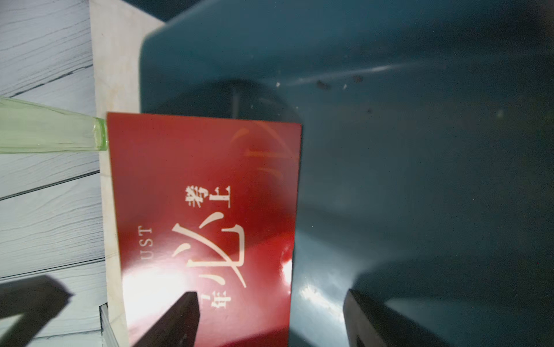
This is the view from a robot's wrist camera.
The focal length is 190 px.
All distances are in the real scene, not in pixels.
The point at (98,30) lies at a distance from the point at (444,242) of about 55.8 centimetres.
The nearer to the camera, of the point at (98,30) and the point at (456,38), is the point at (456,38).
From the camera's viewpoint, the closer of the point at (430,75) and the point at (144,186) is the point at (430,75).
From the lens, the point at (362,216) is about 8.7 centimetres away.
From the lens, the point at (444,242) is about 7.0 centimetres away.
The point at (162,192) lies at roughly 9.4 centimetres from the camera.
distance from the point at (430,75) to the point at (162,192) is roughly 11.9 centimetres
